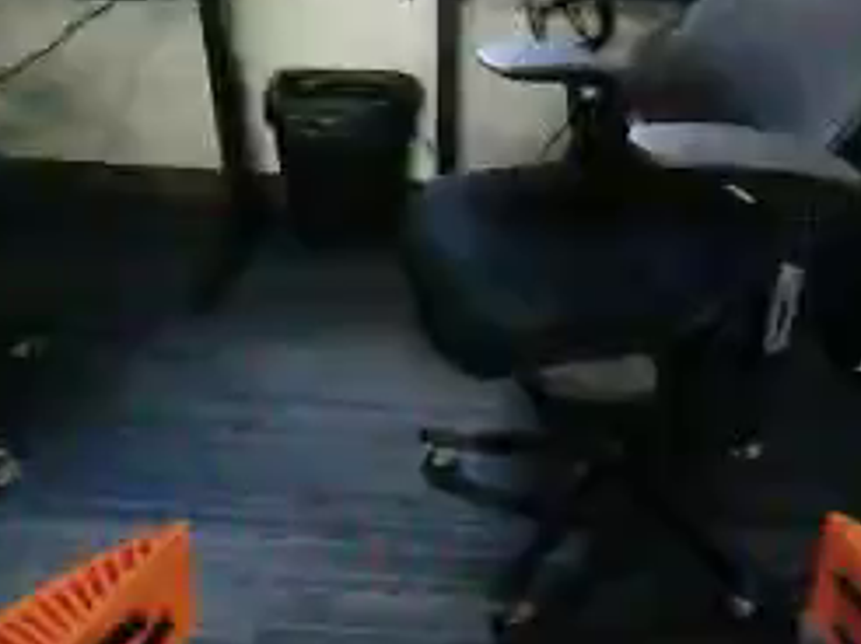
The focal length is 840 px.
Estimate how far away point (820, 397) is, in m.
1.764
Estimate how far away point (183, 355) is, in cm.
178.0
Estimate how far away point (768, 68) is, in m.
1.047
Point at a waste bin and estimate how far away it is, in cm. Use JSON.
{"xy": [341, 124], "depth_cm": 200.3}
